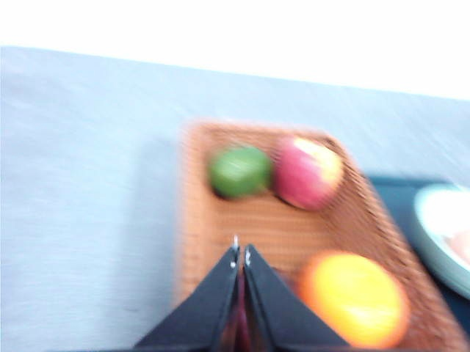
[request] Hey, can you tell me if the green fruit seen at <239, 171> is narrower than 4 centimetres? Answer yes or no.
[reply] no
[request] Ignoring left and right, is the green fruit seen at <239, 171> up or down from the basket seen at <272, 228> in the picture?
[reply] up
